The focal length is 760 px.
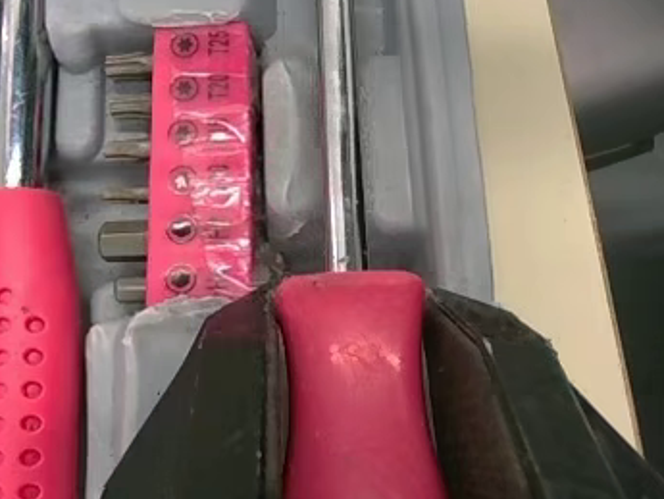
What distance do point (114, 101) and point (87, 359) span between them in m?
0.04

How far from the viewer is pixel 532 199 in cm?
13.7

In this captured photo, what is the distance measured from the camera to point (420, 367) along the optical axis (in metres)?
0.09

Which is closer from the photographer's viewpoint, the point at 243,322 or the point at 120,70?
the point at 243,322

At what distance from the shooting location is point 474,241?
0.360 ft

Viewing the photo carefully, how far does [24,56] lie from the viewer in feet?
0.39

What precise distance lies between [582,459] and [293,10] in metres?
0.09

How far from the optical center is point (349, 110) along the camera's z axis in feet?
0.38

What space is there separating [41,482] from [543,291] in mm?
86

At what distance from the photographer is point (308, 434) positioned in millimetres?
78

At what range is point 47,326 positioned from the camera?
10.7 centimetres

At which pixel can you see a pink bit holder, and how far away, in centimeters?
(185, 162), 11.4 centimeters

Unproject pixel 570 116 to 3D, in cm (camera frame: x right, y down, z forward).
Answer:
(4.4, -2.5, 14.3)

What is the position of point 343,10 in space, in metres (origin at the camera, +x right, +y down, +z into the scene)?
(0.002, -0.038, 0.122)

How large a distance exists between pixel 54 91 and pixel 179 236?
36 mm

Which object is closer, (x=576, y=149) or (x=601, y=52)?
(x=576, y=149)

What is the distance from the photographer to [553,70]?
0.476 feet

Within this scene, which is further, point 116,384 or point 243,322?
point 116,384

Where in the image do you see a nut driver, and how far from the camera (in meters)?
(332,70), 0.118 meters

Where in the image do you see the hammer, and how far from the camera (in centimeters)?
(14,261), 10.8 centimeters
